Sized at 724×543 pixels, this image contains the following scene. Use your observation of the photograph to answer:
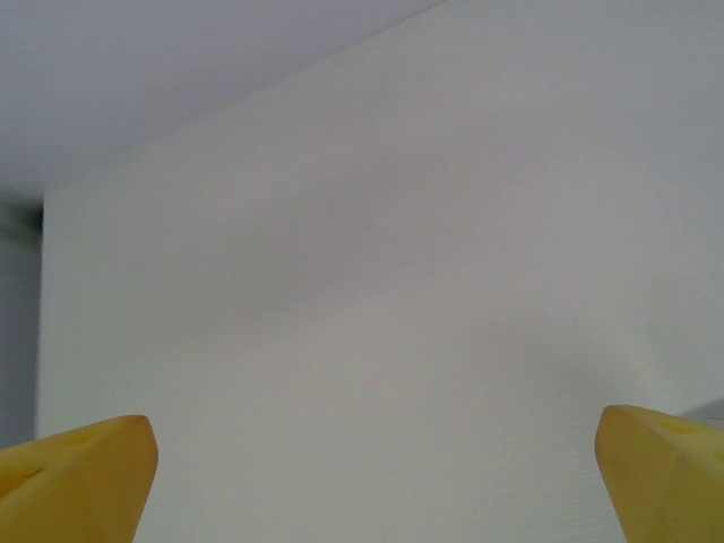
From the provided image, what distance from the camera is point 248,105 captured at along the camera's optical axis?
0.440 metres

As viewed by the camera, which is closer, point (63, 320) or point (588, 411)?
point (588, 411)

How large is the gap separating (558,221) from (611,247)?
0.039m

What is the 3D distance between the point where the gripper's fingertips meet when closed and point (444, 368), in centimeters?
22.1

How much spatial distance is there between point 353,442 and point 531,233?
7.63 inches

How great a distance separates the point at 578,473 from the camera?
0.862 ft

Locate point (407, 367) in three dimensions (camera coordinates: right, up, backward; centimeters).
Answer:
(3.5, -6.7, -31.1)

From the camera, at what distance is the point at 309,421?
12.46 inches

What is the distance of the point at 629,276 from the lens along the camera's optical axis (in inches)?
11.50

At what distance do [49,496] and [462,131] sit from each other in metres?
0.358

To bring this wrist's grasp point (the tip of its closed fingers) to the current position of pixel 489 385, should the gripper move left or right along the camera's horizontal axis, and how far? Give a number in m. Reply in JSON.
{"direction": "right", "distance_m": 0.085}

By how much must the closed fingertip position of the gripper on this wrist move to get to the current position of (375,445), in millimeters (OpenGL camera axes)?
(9, -83, -206)

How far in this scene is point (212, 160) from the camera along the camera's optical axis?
42.7 centimetres

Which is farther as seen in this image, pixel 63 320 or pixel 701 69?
pixel 63 320

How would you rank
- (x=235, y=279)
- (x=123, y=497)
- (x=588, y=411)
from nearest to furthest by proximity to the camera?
(x=123, y=497) → (x=588, y=411) → (x=235, y=279)

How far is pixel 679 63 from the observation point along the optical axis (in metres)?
0.333

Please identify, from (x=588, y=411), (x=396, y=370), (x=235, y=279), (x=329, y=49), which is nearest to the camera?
(x=588, y=411)

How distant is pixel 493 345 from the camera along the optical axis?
0.300 metres

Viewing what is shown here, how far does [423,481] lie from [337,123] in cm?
29.9

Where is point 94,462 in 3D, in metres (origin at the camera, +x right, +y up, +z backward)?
(-0.046, -0.033, -0.076)

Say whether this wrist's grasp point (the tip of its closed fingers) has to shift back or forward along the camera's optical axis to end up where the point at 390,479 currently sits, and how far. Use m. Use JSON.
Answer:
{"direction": "forward", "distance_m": 0.196}

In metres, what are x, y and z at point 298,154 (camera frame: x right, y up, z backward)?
(-0.055, 0.106, -0.401)

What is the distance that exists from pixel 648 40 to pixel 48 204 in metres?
0.586

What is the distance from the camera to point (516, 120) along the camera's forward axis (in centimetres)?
35.4

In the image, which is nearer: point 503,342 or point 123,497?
point 123,497

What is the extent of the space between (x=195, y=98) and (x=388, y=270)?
0.286 m

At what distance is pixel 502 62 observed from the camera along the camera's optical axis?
376 mm
